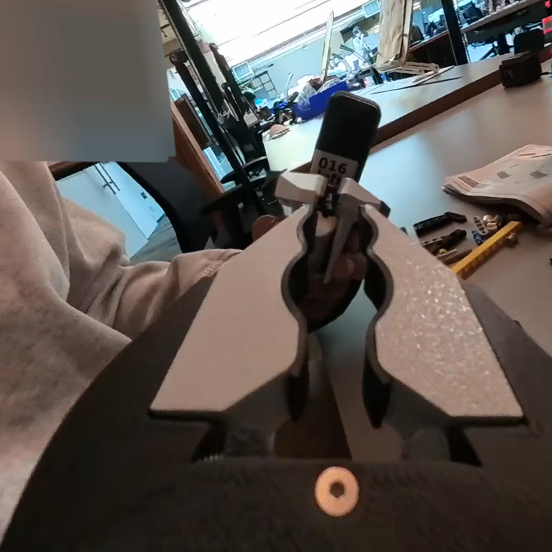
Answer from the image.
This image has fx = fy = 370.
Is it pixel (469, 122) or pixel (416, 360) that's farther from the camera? Pixel (469, 122) is the more distant one.
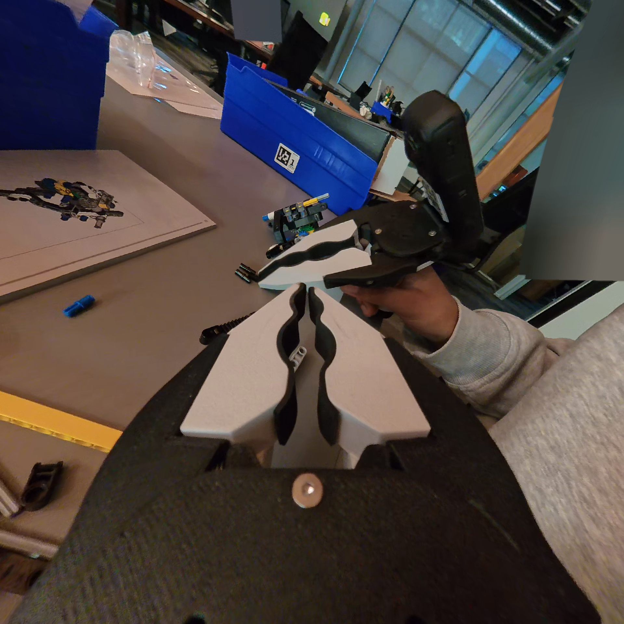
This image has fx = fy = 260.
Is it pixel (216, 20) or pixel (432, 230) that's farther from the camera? Pixel (216, 20) is the more distant one.
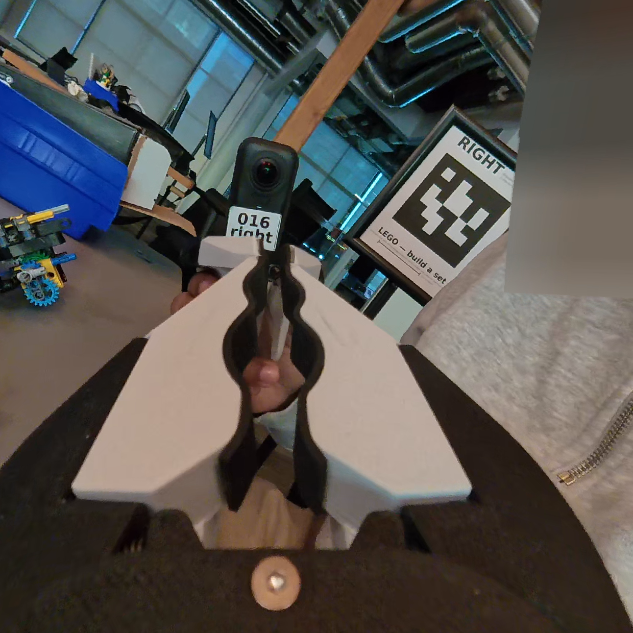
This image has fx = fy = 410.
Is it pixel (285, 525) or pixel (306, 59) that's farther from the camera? Pixel (306, 59) is the more distant one.
